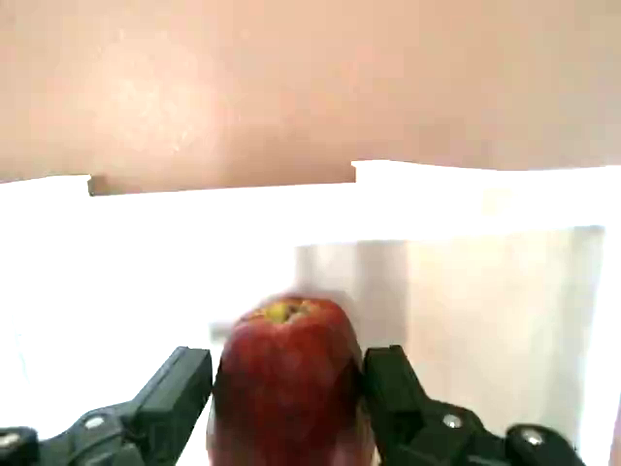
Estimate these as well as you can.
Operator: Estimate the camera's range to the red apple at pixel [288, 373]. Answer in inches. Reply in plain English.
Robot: 4.6 inches.
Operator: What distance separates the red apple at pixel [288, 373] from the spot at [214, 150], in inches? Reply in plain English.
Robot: Just about 4.2 inches.
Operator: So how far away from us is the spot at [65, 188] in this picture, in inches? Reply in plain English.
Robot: I'd estimate 5.9 inches.
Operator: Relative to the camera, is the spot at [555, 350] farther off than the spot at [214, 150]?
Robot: no
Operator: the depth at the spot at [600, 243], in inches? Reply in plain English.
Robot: It's roughly 3.3 inches from the lens.
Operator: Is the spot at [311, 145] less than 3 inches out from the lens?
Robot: no
